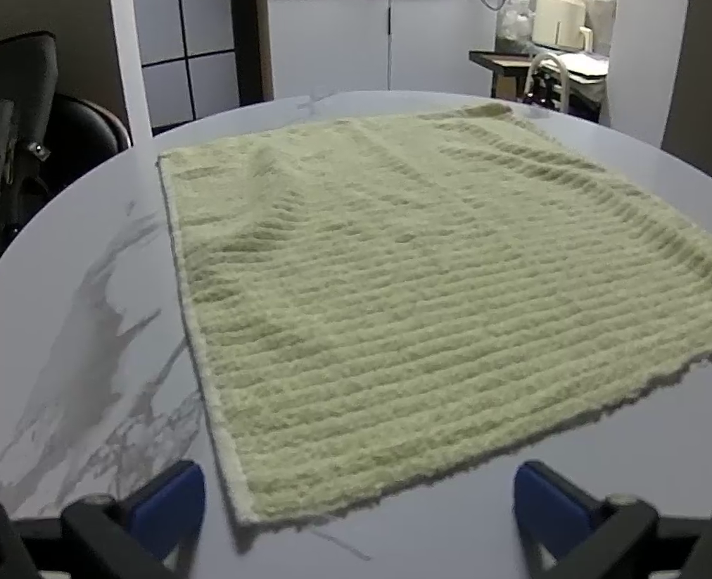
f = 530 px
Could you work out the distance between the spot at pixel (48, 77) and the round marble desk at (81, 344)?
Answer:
592 mm.
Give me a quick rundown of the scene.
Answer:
A pale green ribbed towel lies on a round white marble-patterned table, with two gripper fingers at the bottom edge of the view. Behind the table there are white cabinet doors, a dark chair on the left, and a small cluttered surface with a cream-coloured appliance on the right.
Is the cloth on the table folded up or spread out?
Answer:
It's spread out, with a few wrinkles.
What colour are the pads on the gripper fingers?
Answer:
The gripper pads are dark blue.
